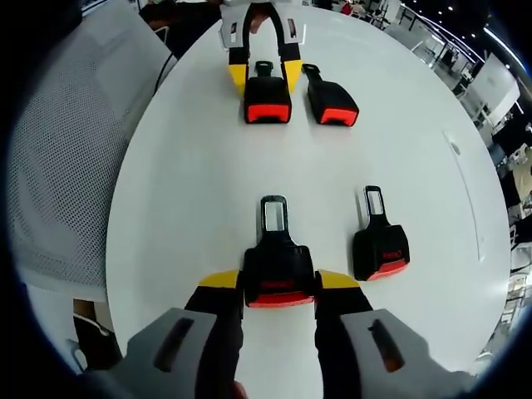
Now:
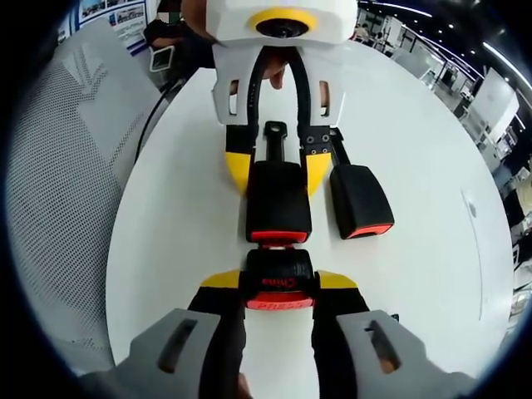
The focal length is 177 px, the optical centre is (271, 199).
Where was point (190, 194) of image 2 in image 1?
[199, 105]
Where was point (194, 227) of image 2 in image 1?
[201, 122]
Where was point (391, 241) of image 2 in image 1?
[366, 138]
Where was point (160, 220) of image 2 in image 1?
[174, 123]
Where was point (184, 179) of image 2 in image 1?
[194, 98]
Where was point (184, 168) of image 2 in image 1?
[194, 93]
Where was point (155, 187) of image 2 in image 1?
[170, 106]
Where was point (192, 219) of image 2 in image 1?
[200, 118]
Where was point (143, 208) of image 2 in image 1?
[159, 120]
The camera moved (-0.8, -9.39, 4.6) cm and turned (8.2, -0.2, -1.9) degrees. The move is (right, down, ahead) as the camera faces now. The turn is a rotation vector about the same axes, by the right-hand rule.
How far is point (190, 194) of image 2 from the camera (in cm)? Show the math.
Same point in image 1: (199, 105)
Lens distortion: too large to triangulate
Depth ≈ 16.9 cm
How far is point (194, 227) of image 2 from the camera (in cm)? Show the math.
Same point in image 1: (201, 122)
Lens distortion: too large to triangulate
Depth ≈ 15.3 cm
